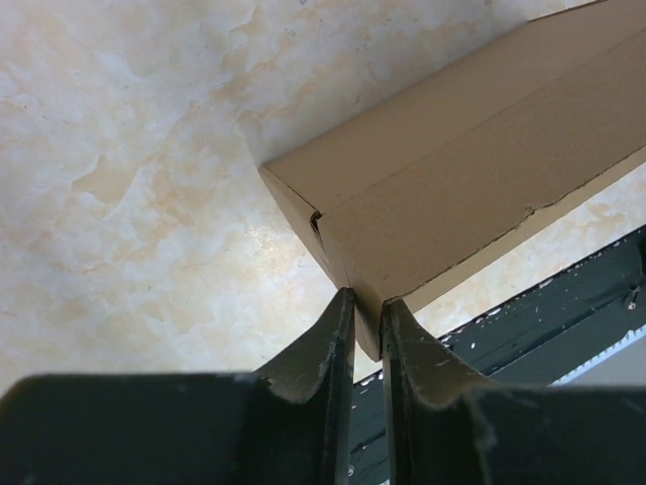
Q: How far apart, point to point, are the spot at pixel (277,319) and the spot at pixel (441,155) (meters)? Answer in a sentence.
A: distance from the spot at pixel (277,319) to the spot at pixel (441,155) is roughly 0.243 m
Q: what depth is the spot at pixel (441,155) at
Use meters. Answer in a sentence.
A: The image puts the spot at pixel (441,155) at a depth of 0.160 m.
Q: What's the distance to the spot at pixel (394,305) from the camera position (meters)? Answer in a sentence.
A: Seen from the camera, the spot at pixel (394,305) lies at a depth of 0.120 m.
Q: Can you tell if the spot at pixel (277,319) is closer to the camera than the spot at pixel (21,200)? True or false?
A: false
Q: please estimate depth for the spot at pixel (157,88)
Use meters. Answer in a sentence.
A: From where the picture was taken, the spot at pixel (157,88) is about 0.309 m away.
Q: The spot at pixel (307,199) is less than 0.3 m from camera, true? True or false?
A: true
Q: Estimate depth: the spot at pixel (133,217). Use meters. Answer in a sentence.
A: The range from the camera to the spot at pixel (133,217) is 0.326 m.
